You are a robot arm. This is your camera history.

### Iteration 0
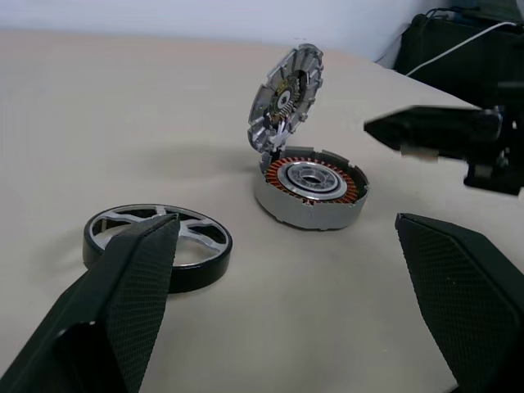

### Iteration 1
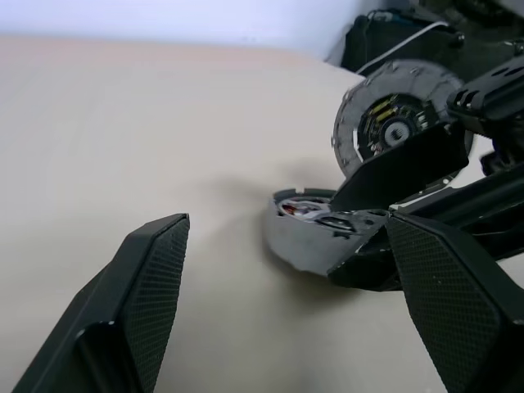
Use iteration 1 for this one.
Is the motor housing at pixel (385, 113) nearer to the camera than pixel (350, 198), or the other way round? pixel (350, 198)
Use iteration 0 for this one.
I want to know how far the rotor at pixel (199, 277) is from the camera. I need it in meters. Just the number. 0.171
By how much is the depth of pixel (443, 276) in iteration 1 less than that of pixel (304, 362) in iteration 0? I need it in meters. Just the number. 0.086
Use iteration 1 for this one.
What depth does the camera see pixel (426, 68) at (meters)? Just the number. 0.153
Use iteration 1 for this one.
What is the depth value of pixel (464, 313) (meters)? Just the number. 0.066
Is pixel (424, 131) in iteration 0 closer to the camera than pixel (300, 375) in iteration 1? No
